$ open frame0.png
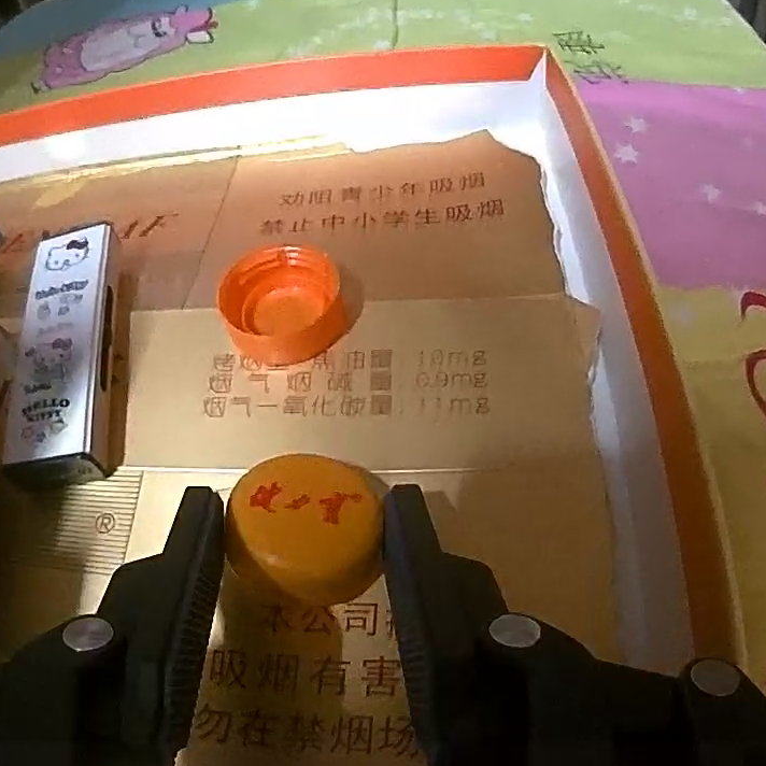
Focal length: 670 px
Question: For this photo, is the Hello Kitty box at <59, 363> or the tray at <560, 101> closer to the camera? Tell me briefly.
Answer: The Hello Kitty box.

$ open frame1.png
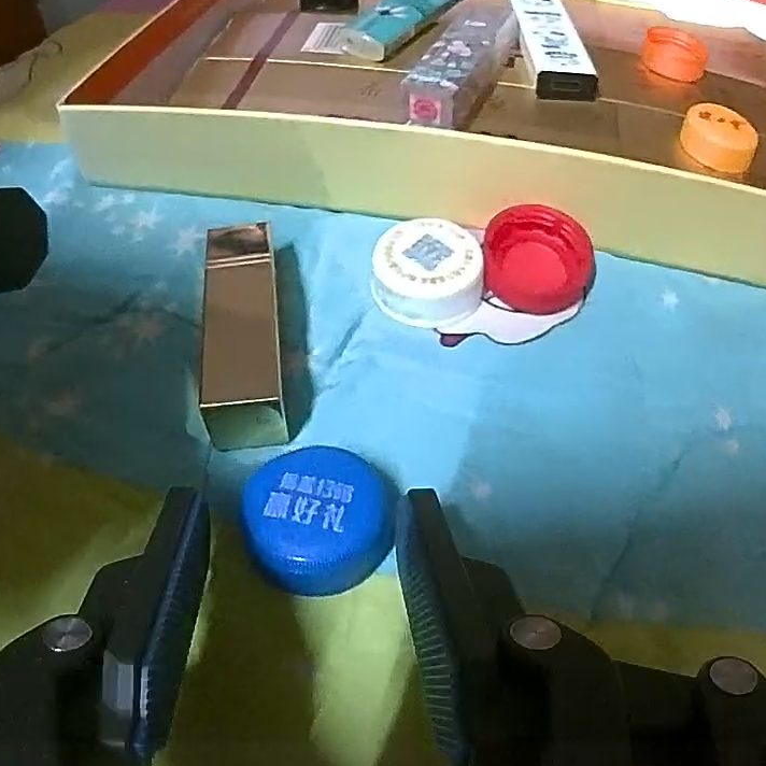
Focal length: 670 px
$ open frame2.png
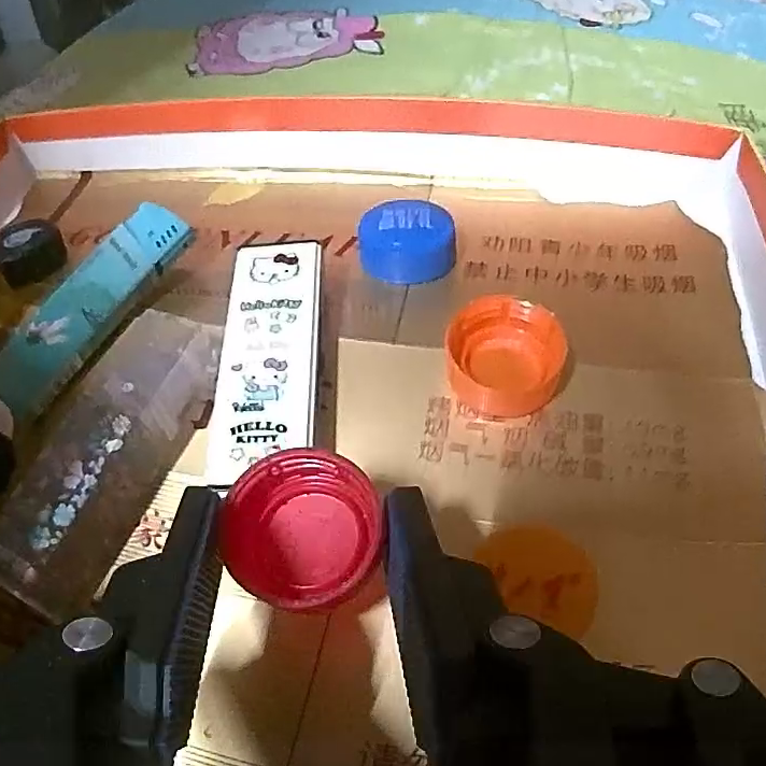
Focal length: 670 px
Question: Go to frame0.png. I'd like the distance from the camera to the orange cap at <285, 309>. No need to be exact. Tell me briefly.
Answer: I'd say 16 centimeters.

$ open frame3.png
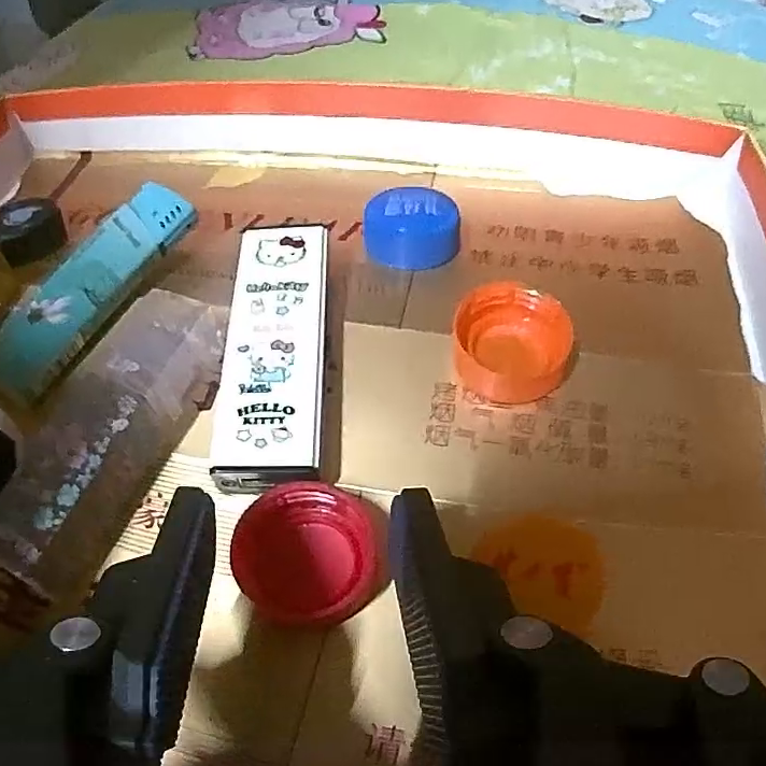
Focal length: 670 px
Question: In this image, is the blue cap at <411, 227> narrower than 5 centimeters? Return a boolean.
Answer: True

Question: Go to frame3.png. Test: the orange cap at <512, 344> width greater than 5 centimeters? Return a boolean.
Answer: False

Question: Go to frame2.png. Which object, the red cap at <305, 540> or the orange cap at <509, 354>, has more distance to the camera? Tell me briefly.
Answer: The orange cap is more distant.

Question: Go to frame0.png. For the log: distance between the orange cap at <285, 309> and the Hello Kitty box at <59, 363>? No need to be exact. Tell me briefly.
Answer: Close to 6 centimeters.

